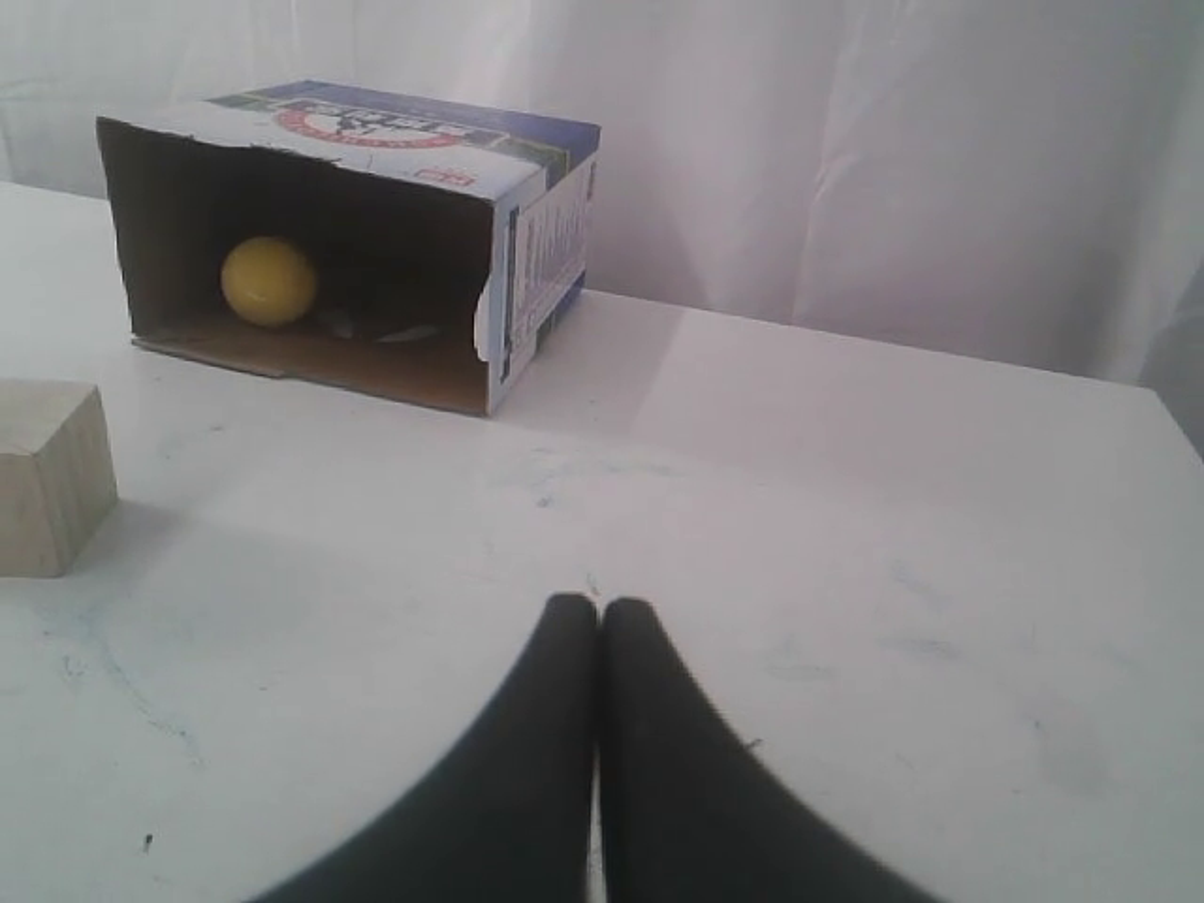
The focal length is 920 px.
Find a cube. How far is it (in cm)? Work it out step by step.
Position in the image: (47, 476)
Opposite edges: (58, 380), (58, 574)
Size in pixels = 574 − 380 = 194 px
Real size ≈ 8.4 cm
Distance from the camera = focal length × real size ÷ size in pixels = 920 × 8.4 ÷ 194 = 39.8 cm
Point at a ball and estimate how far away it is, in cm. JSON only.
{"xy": [269, 281], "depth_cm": 61.9}
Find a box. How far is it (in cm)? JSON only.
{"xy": [537, 247], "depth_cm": 58.1}
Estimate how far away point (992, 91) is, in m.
0.701
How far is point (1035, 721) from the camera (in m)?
0.379
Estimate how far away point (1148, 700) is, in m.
0.396
